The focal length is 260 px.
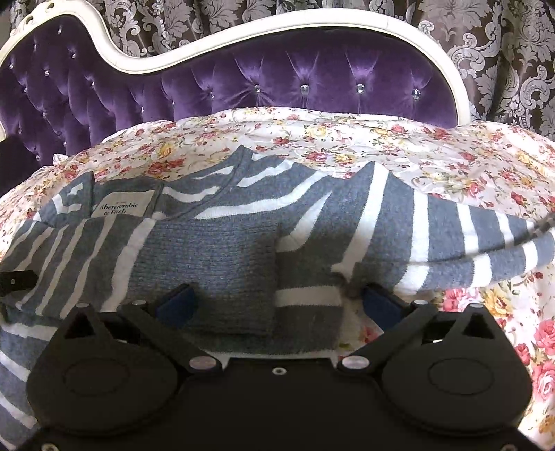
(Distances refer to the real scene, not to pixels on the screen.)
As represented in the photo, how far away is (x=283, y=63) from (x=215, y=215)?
1.065 ft

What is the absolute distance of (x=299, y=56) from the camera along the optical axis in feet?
1.177

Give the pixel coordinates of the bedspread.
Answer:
(451, 167)

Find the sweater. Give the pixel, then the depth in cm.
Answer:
(214, 243), 15.5 cm

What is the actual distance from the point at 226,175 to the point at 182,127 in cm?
26.2

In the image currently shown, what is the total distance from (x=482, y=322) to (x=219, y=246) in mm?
140

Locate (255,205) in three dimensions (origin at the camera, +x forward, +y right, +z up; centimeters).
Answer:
(19.3, -1.8, 1.5)

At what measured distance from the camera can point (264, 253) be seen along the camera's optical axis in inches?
5.86

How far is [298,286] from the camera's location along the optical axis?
5.20 inches

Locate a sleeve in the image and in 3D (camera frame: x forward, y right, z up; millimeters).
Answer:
[434,236], at (152, 103, -7)

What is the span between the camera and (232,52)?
1.250ft

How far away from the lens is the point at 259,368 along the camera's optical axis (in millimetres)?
55

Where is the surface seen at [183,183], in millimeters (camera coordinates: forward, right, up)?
(239, -94, 41)

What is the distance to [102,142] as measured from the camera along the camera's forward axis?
1.625 feet

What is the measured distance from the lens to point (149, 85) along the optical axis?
1.470ft

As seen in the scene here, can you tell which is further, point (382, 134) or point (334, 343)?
point (382, 134)

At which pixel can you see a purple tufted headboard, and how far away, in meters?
(277, 79), 0.384 meters

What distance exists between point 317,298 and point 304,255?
0.094ft

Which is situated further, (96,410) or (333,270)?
(333,270)

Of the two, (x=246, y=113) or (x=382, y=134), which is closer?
(x=382, y=134)

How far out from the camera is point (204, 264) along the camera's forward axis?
14.4 centimetres
